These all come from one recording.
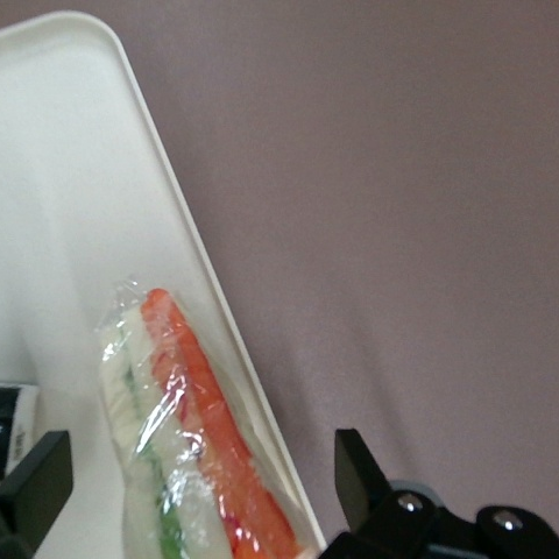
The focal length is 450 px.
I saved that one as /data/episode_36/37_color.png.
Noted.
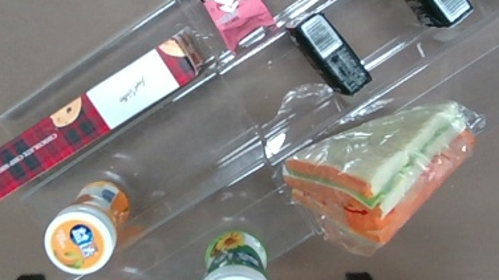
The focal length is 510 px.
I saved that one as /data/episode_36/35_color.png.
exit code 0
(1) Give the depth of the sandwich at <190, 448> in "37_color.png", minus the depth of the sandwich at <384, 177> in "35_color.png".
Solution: -4.5 inches
